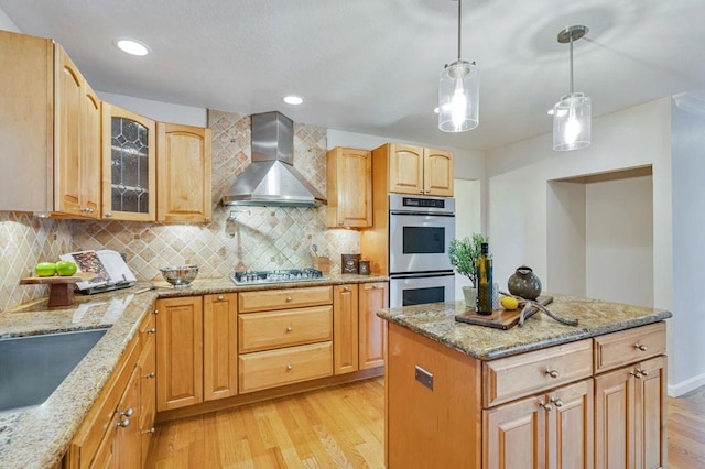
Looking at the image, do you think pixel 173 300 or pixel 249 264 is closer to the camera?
pixel 173 300

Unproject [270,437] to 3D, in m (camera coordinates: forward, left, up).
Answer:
(2.21, 0.55, -1.35)

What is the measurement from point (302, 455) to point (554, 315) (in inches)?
65.3

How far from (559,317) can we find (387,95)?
6.71ft

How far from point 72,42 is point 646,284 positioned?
5.29 m

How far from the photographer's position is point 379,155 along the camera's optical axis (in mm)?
3307

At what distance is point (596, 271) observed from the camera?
4.00m

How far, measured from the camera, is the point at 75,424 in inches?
28.9

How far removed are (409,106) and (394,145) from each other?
15.4 inches

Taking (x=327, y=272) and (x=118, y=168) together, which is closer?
(x=118, y=168)

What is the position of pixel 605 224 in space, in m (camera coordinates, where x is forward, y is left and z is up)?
(3.89, -2.97, 0.12)

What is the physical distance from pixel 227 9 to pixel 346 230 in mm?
2294

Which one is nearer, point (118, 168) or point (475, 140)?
point (118, 168)

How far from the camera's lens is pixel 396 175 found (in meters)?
3.19

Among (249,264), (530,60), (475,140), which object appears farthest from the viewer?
(475,140)

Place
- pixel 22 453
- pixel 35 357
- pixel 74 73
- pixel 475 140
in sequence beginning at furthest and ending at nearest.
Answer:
pixel 475 140
pixel 74 73
pixel 35 357
pixel 22 453

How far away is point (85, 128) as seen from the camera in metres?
1.84

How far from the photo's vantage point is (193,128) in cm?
269

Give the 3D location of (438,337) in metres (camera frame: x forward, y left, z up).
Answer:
(1.33, -0.35, -0.42)

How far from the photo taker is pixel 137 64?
2.20 m

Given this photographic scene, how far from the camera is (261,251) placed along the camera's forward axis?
3205 millimetres

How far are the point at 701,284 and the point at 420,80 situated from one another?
119 inches

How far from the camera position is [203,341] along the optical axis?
242cm
